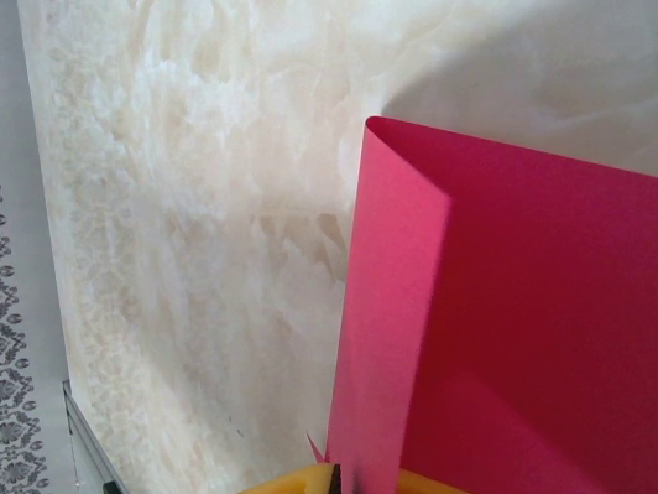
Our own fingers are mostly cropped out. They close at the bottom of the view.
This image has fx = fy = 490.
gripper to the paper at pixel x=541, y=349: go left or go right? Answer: right
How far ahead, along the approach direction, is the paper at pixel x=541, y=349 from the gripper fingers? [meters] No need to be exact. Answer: 0.01 meters
